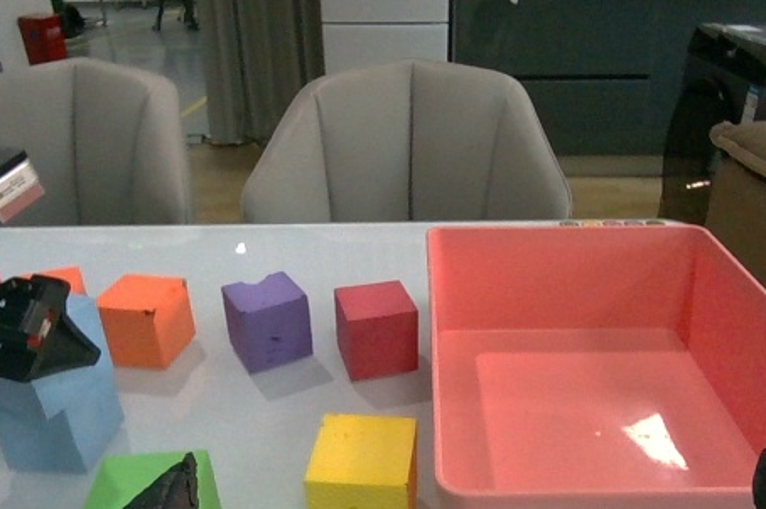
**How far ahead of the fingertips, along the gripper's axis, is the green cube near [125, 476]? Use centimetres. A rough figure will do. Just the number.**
21

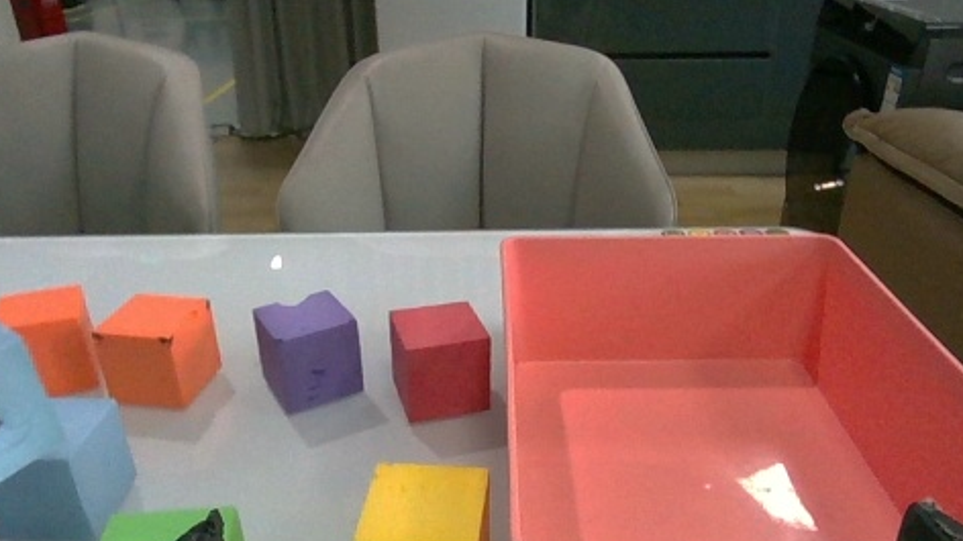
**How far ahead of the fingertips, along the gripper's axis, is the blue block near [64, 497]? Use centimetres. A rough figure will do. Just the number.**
27

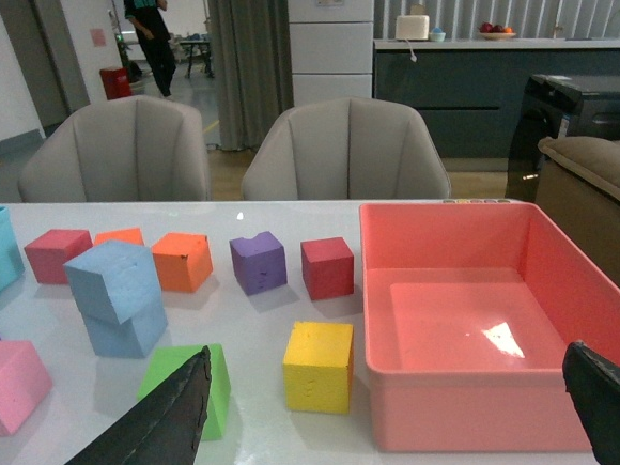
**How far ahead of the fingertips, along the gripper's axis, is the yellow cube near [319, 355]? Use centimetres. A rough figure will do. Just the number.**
22

